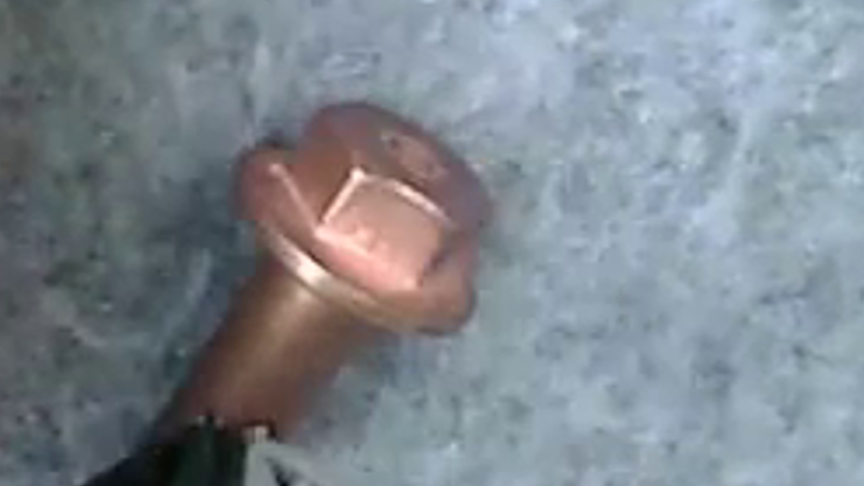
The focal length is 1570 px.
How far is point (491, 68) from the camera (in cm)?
11.5
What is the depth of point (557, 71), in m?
0.12
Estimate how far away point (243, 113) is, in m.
0.11
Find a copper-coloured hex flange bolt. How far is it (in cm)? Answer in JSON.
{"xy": [369, 218], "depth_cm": 11.2}
